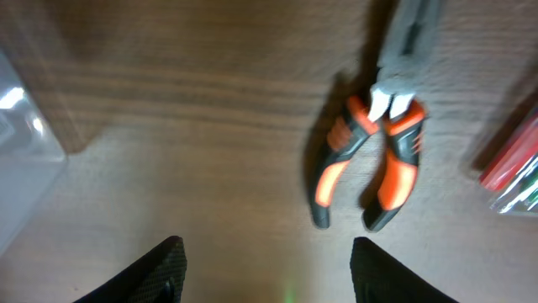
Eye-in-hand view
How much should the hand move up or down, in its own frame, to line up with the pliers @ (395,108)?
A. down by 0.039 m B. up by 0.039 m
B.

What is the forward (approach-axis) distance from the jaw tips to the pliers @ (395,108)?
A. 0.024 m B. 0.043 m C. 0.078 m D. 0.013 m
B.

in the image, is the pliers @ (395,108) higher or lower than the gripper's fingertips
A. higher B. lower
A.

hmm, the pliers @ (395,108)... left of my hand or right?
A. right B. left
A.

